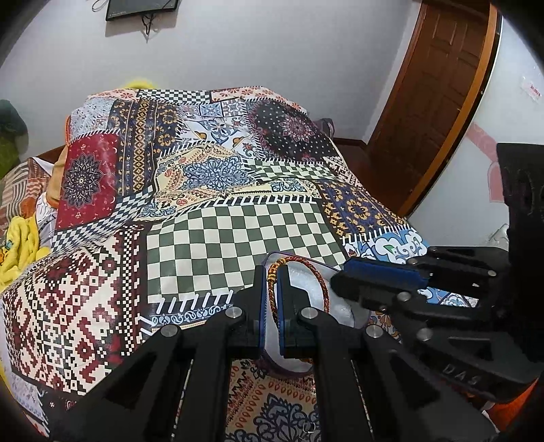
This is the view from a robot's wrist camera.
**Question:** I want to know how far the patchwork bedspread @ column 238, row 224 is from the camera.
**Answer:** I'd estimate 21.4 centimeters.

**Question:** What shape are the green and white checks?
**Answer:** Small squares

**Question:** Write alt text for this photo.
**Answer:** A black robotic gripper reaches over a bed with a patchwork-patterned cover, near a small white container.

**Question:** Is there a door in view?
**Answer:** Yes, there is a brown door on the right.

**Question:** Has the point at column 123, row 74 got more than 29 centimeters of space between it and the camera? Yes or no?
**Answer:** Yes.

